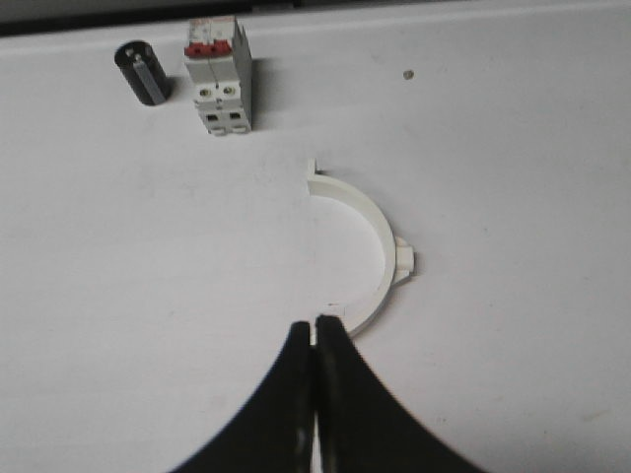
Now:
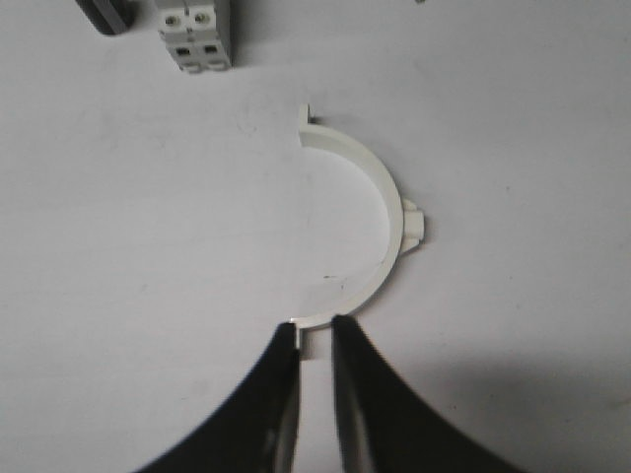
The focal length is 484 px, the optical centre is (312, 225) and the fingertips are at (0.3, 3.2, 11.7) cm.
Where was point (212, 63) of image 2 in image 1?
[235, 127]
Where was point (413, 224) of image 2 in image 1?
[404, 257]
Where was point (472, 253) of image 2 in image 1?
[457, 284]
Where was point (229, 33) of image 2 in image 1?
[250, 103]
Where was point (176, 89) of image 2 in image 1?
[205, 148]
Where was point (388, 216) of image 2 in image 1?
[384, 253]
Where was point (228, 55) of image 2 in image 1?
[249, 121]
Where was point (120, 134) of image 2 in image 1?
[156, 186]
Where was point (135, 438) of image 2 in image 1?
[161, 447]
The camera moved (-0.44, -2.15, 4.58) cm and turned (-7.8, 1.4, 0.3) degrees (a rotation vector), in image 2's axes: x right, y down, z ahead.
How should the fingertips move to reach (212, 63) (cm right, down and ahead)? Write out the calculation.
Match in image 1: (235, 127)
Lens distortion: small
With the camera's turn undone = (235, 127) rotated by (7.8, -1.4, -0.3) degrees = (219, 56)
Disparity in x = 219 - 212 = 7 px, too small to triangulate
Depth: about 32.1 cm
Right of the camera = (x - centre x) * depth / focal length = (212 - 312) * 32.1 / 484 = -6.6 cm
Down from the camera = (y - centre y) * depth / focal length = (63 - 225) * 32.1 / 484 = -10.7 cm
Offset = (right, down, depth) - fingertips = (-6.6, -10.7, 32.1) - (0.3, 3.2, 11.7) = (-6.9, -13.9, 20.4) cm
Is that point where the fingertips would close? no
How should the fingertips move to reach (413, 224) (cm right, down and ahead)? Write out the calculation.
Match in image 1: (404, 257)
Lens distortion: small
With the camera's turn undone = (404, 257) rotated by (7.8, -1.4, -0.3) degrees = (392, 191)
Disparity in y = 191 - 224 = -33 px
Pixels from centre = 191 - 225 = -34 px
Depth = (focal length * move down - pixels from centre * move ahead) / disparity = (484 * (-2.15) - (-34) * 4.58) / (-33) = (-1040.6 - (-155.72)) / (-33) = -884.88 / (-33) = 26.8 cm
Right of the camera = (x - centre x) * depth / focal length = (413 - 312) * 26.8 / 484 = 5.6 cm
Down from the camera = (y - centre y) * depth / focal length = (224 - 225) * 26.8 / 484 = -0.1 cm
Offset = (right, down, depth) - fingertips = (5.6, -0.1, 26.8) - (0.3, 3.2, 11.7) = (5.3, -3.3, 15.1) cm
Is that point where the fingertips would close? no
